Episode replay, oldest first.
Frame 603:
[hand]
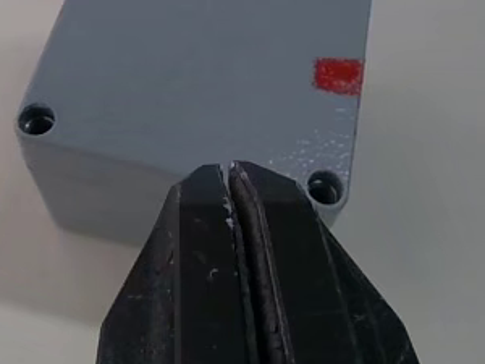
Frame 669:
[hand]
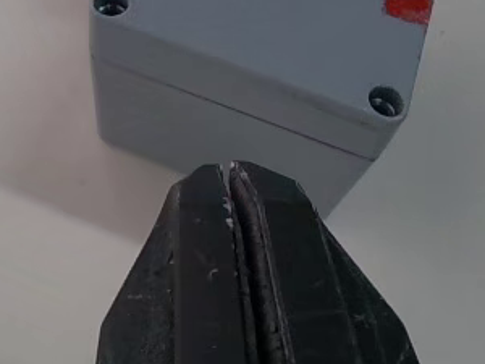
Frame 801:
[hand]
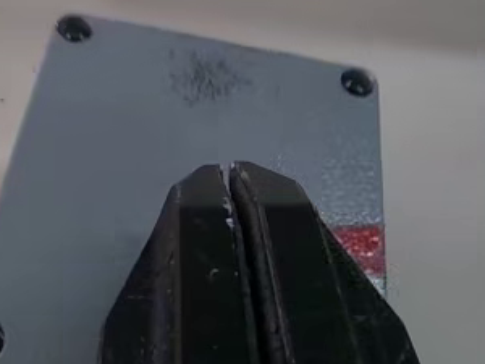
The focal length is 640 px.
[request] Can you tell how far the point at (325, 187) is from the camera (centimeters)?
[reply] 12.3
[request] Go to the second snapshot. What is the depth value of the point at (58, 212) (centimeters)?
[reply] 16.4
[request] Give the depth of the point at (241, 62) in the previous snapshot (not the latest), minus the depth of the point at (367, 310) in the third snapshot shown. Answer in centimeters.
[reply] 6.1
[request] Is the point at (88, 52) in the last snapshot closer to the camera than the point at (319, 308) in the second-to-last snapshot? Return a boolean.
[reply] False
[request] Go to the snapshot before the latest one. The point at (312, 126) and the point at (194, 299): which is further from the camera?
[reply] point at (312, 126)
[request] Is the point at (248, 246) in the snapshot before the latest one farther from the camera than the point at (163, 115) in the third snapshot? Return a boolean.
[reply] False
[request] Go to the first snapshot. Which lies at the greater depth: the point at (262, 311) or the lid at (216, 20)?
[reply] lid at (216, 20)
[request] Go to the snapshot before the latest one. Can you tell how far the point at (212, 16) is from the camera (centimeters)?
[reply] 13.2
